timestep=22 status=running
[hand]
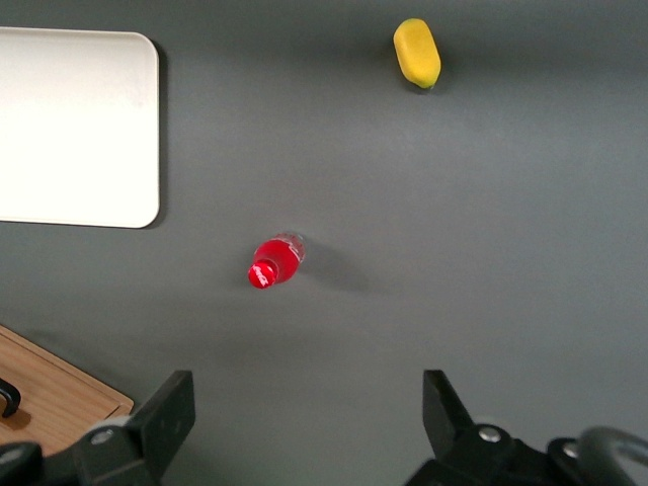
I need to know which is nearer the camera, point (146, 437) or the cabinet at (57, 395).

point (146, 437)

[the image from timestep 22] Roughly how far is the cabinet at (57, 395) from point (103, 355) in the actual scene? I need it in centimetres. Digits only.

7.8

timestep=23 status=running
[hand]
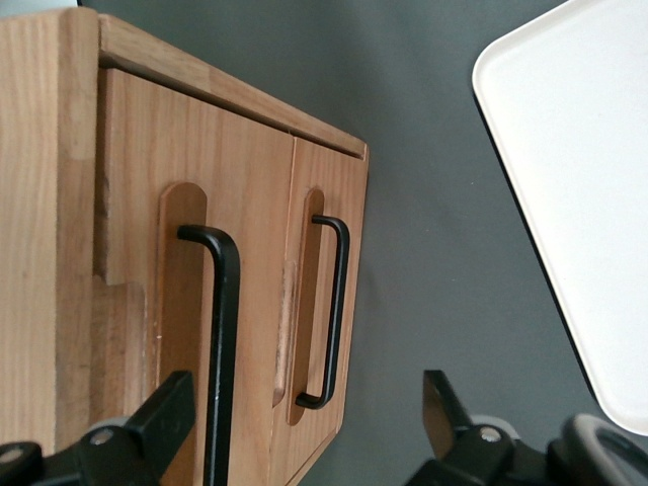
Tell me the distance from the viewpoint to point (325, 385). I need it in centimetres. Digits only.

33.2

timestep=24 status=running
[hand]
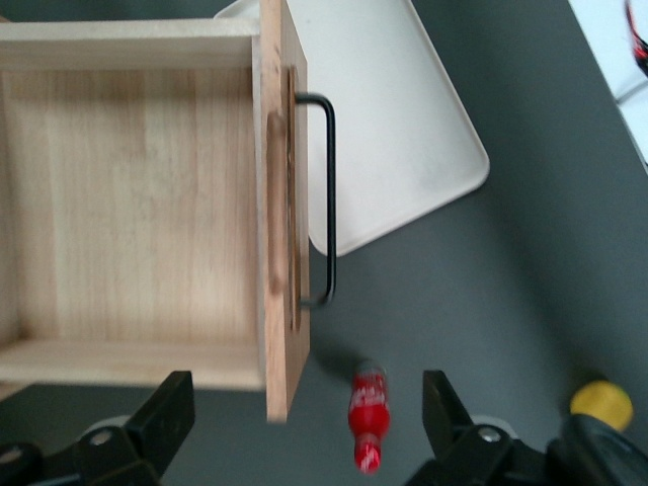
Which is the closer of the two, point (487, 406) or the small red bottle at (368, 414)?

small red bottle at (368, 414)

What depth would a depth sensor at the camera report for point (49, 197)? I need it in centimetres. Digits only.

36.6

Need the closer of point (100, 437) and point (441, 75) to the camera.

point (100, 437)

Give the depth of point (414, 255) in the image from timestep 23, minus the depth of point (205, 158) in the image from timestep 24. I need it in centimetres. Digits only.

7.3

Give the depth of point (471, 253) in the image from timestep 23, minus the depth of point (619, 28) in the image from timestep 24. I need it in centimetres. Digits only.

-9.8

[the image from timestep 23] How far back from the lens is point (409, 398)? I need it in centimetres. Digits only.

44.3

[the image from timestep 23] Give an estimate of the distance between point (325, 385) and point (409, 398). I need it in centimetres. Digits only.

15.6

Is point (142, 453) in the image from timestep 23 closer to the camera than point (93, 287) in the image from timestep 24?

yes

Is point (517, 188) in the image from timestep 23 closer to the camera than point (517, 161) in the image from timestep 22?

yes

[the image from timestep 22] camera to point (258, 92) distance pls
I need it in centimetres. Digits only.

54.4

